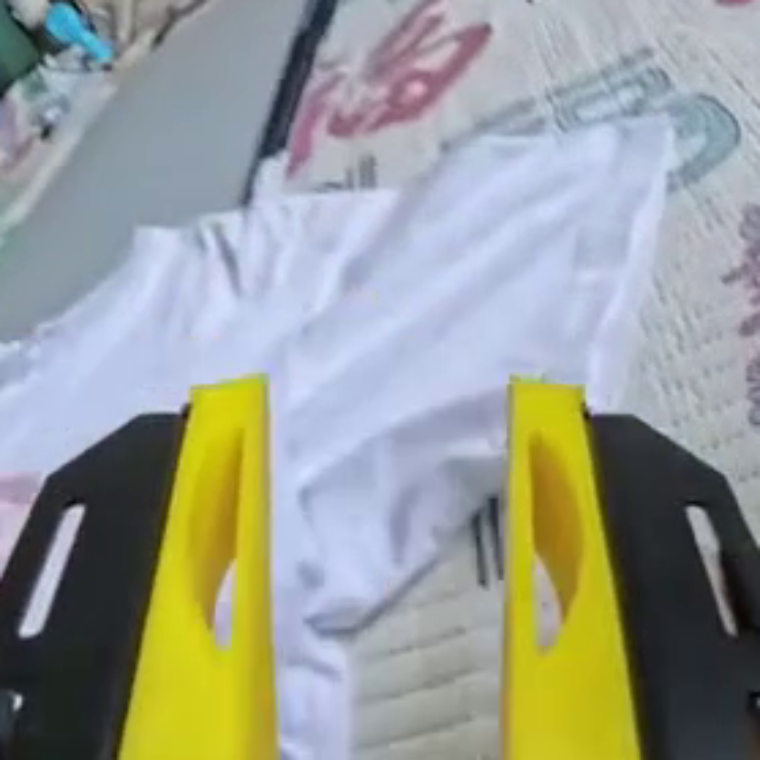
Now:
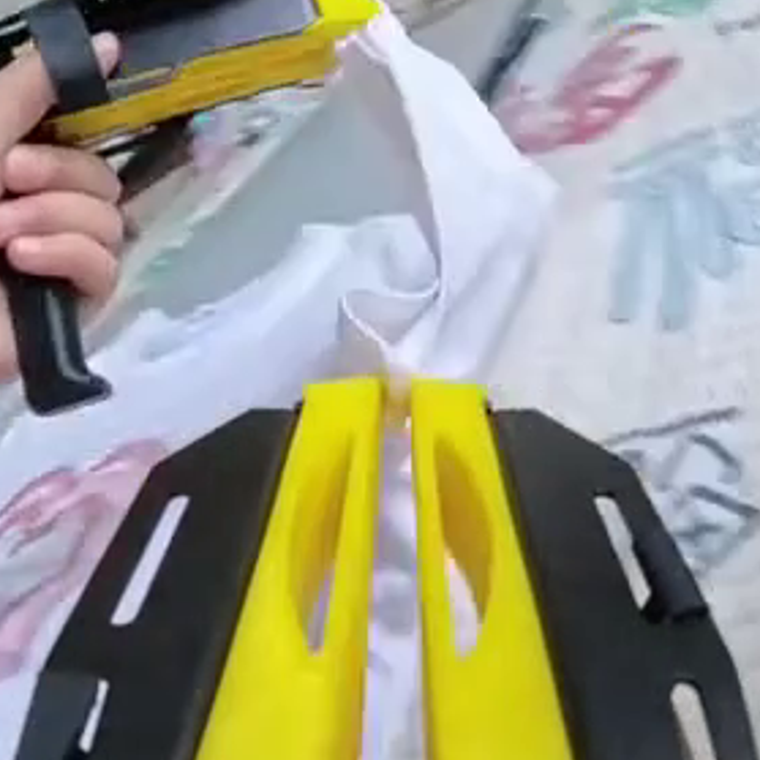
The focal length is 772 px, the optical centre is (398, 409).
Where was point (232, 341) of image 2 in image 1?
[82, 360]
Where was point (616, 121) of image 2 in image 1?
[435, 96]
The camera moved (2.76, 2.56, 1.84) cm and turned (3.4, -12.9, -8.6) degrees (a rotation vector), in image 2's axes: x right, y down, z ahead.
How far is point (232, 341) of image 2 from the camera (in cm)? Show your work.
Same point in image 1: (82, 360)
Lens distortion: too large to triangulate
Depth ~ 66.3 cm
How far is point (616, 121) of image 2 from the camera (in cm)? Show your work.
Same point in image 1: (435, 96)
Lens distortion: too large to triangulate
Depth ~ 59.4 cm
